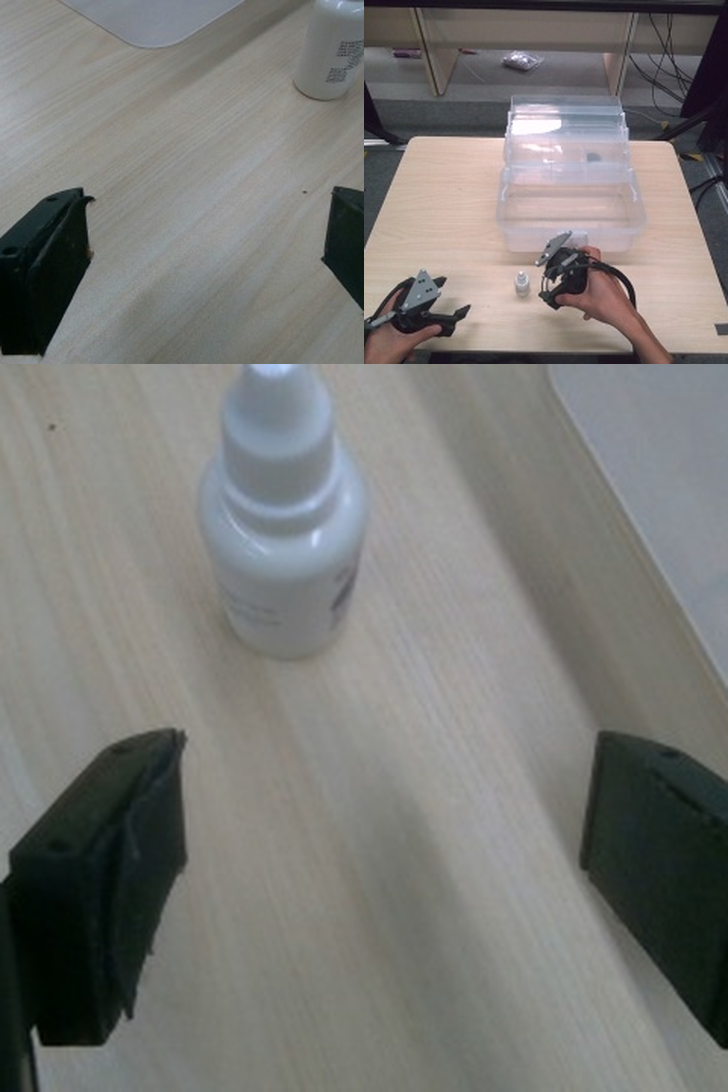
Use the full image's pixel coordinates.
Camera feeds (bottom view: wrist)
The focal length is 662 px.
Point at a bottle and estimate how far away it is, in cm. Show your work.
Position in the image: (283, 520)
Edge pixels: (202, 512), (365, 512)
Size in pixels = 365 - 202 = 163 px
Physical size ≈ 3.0 cm
Depth = focal length * physical size / size in pixels = 662 * 3.0 / 163 = 12.2 cm
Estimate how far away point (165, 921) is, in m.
0.150
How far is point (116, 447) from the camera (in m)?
0.170
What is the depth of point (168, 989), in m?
0.148
